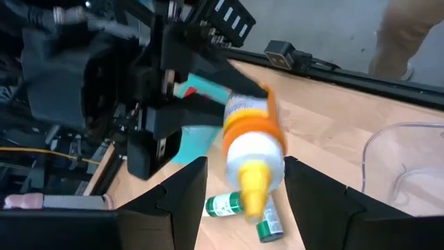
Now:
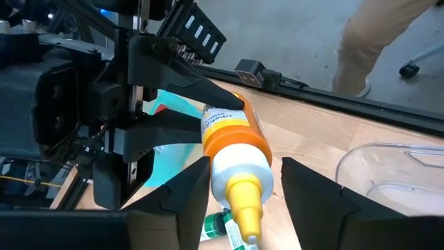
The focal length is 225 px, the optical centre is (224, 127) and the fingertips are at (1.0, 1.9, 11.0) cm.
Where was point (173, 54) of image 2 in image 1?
[204, 42]
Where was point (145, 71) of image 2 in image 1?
[177, 56]
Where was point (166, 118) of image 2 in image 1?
[194, 102]
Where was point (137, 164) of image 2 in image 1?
[166, 142]
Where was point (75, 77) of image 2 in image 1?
[116, 60]
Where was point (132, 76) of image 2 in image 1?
[165, 60]
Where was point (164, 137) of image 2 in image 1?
[190, 119]
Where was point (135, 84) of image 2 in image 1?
[168, 68]
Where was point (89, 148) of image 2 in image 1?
[124, 127]
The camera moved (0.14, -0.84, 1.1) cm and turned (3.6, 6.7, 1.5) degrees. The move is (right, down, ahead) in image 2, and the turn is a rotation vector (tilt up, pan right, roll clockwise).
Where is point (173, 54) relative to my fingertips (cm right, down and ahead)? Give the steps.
Match in image 1: (204, 42)
Lens distortion: small
Without the rotation = (204, 42) rotated by (-3.6, -6.7, -1.5) degrees = (176, 57)
Shift in x = 176 - 173 = 3 px, too small to triangulate
Depth: about 16.8 cm
Right of the camera = (x - centre x) * depth / focal length = (173 - 224) * 16.8 / 225 = -3.8 cm
Down from the camera = (y - centre y) * depth / focal length = (54 - 127) * 16.8 / 225 = -5.5 cm
From the fingertips = (right, down, depth) - fingertips = (-3.8, -5.5, 16.8) - (1.0, 1.9, 11.0) = (-4.8, -7.4, 5.8) cm
Between the fingers? no
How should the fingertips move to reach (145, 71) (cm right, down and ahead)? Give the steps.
Match in image 1: (177, 56)
Lens distortion: small
Without the rotation = (177, 56) rotated by (-3.6, -6.7, -1.5) degrees = (148, 71)
Shift in x = 148 - 145 = 3 px, too small to triangulate
Depth: about 14.3 cm
Right of the camera = (x - centre x) * depth / focal length = (145 - 224) * 14.3 / 225 = -5.0 cm
Down from the camera = (y - centre y) * depth / focal length = (71 - 127) * 14.3 / 225 = -3.6 cm
From the fingertips = (right, down, depth) - fingertips = (-5.0, -3.6, 14.3) - (1.0, 1.9, 11.0) = (-6.0, -5.5, 3.3) cm
Between the fingers? no
